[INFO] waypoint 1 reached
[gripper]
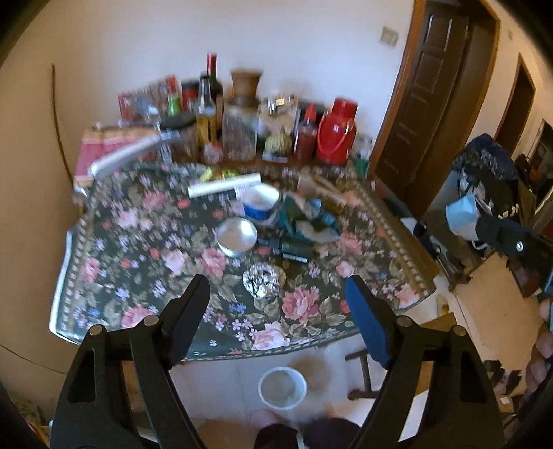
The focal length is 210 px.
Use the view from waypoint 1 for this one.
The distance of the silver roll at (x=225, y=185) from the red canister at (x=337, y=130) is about 321 mm.
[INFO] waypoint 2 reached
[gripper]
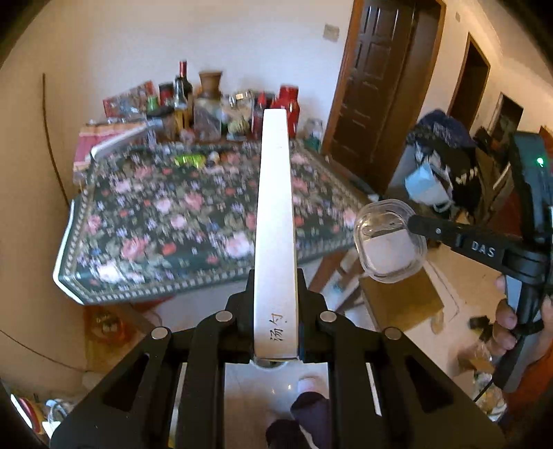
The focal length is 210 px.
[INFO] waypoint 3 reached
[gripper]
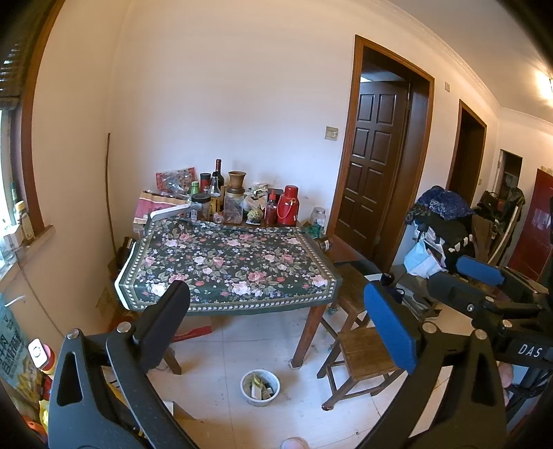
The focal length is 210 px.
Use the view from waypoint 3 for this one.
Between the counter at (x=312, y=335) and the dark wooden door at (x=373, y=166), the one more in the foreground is the counter.
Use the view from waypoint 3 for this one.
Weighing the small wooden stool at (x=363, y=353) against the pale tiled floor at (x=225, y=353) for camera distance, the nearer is the small wooden stool.
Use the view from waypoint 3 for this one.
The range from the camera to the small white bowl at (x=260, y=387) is 803 mm.
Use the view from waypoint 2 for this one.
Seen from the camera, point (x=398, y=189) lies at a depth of 1713 mm.
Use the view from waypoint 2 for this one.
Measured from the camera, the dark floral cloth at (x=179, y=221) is 397 mm away.
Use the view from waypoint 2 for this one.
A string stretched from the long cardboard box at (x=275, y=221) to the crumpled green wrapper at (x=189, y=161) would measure 549 mm.
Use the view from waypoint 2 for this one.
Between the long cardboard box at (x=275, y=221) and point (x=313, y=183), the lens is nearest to the long cardboard box at (x=275, y=221).
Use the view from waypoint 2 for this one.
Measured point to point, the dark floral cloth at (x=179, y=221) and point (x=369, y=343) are 406 mm apart.
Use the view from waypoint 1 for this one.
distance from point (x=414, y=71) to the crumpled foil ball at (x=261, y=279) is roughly 1926 mm
